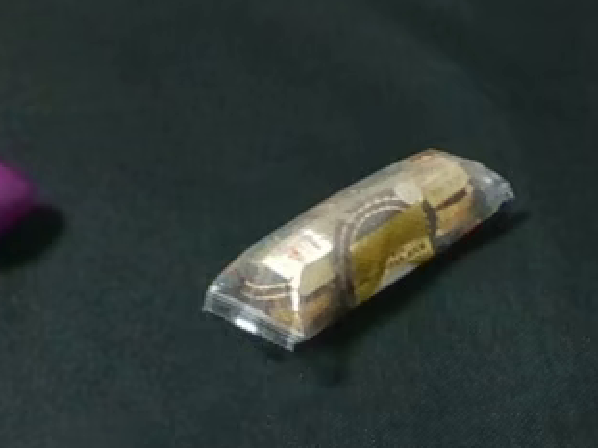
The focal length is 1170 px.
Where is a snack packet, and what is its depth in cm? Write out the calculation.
Pixel: (385, 225)
Edge pixels: (234, 322), (477, 163)
Size in the image = √((477 − 234)² + (322 − 163)²) = 290 px
True size ≈ 12.5 cm
Depth = focal length × true size / size in the image = 1170 × 12.5 / 290 = 50.4 cm
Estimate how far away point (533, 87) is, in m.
0.59
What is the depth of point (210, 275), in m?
0.49
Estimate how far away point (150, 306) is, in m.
0.48
